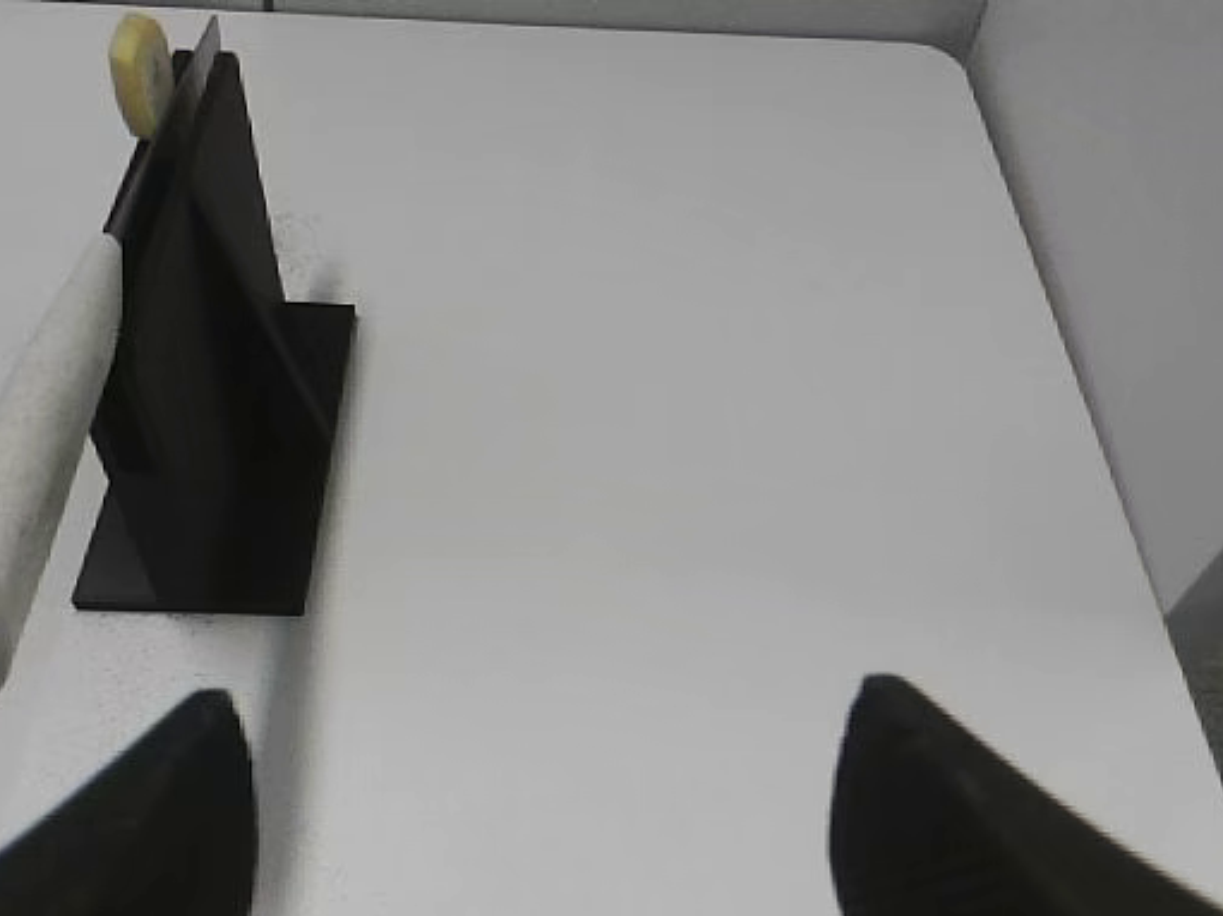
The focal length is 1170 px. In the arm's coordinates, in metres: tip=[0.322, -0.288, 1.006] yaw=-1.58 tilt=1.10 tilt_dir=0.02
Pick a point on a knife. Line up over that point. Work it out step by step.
Knife: pixel (20, 492)
Going straight down, the gripper lands: below the picture
Gap right in the picture ≈ -0.115 m
Gap up in the picture ≈ 0.109 m
Picture right, in the arm's axes = (cos(yaw), sin(yaw)) = (cos(-1.58), sin(-1.58)) = (-0.009, -1.000)
Picture up, in the arm's axes = (-sin(yaw), cos(yaw)) = (1.000, -0.009)
Move = gap right * picture right + gap up * picture up = -0.115 * (-0.009, -1.000) + 0.109 * (1.000, -0.009) = (0.110, 0.114) m
Target = tip + move = (0.322, -0.288) + (0.110, 0.114) = (0.432, -0.174) m
Distance to move = sqrt(0.110^2 + 0.114^2) = 0.158 m
Lined up to begin with (within 0.02 m)? 0.158 >= 0.02, so no
